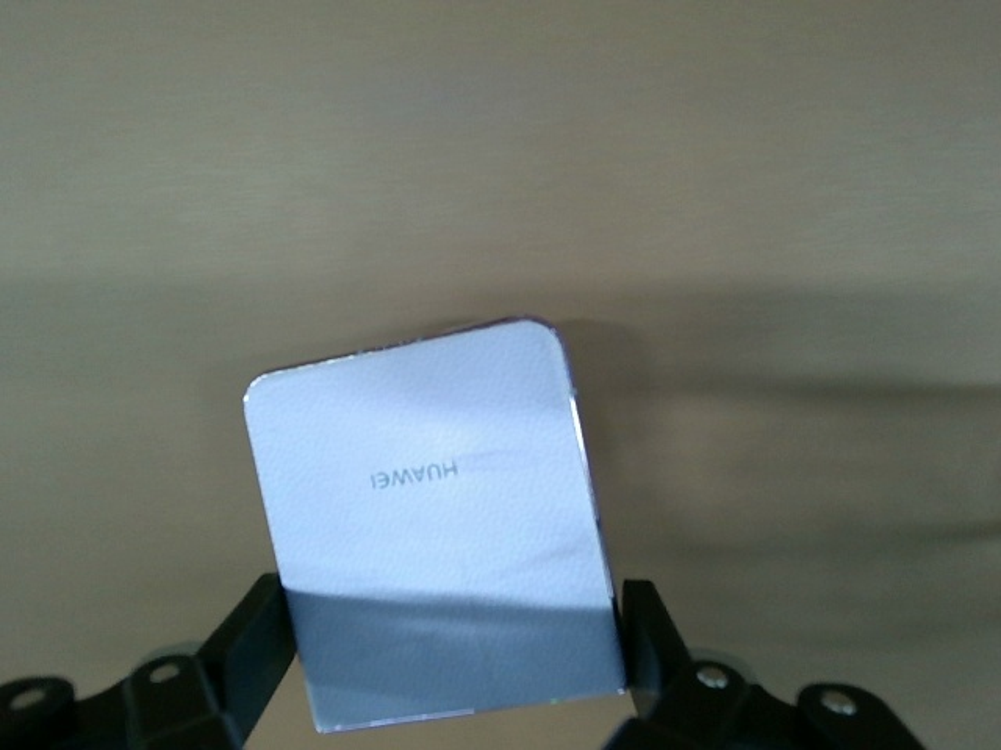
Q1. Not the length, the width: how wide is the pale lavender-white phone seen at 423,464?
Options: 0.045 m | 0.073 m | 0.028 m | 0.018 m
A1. 0.073 m

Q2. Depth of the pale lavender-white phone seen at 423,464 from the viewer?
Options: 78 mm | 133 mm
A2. 133 mm

